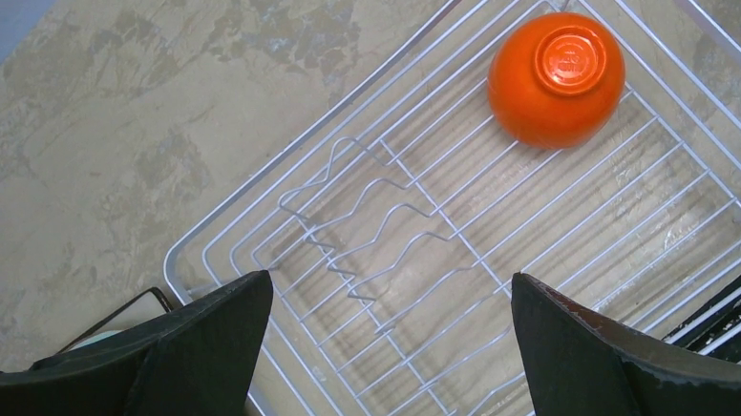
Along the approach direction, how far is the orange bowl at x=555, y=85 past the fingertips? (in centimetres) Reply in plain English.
The along-axis distance from the fingertips to the orange bowl works out to 18.7 centimetres.

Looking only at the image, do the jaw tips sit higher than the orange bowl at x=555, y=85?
No.

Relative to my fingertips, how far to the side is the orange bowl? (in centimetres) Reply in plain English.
The left/right displacement of the orange bowl relative to the tool tip is 11.3 centimetres to the right.

